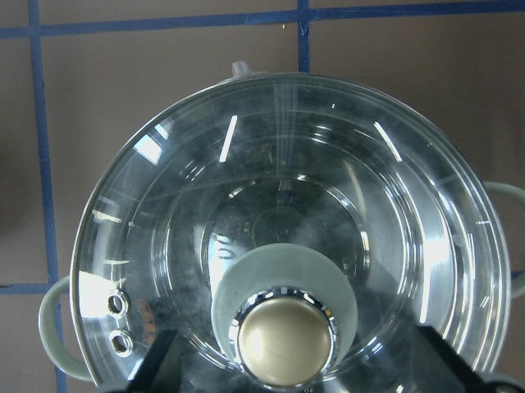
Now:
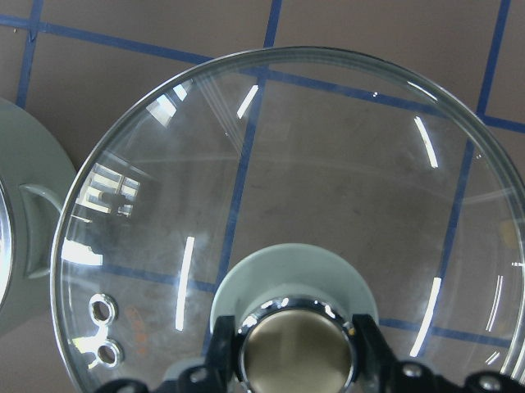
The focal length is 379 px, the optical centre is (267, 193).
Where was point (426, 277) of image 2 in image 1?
out of view
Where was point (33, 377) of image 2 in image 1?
out of view
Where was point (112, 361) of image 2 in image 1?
moved
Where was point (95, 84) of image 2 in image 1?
[389, 66]
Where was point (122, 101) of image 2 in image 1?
[424, 77]
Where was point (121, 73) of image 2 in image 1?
[417, 45]
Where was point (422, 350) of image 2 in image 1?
out of view
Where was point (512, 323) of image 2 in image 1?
out of view
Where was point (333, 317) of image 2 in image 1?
moved
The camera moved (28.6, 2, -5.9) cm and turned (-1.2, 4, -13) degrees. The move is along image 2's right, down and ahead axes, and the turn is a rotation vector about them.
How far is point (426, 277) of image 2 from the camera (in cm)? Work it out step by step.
Same point in image 1: out of view, so can't triangulate
Estimated depth: about 40.8 cm
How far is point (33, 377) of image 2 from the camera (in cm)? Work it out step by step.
Same point in image 1: out of view, so can't triangulate
Estimated depth: about 42.3 cm
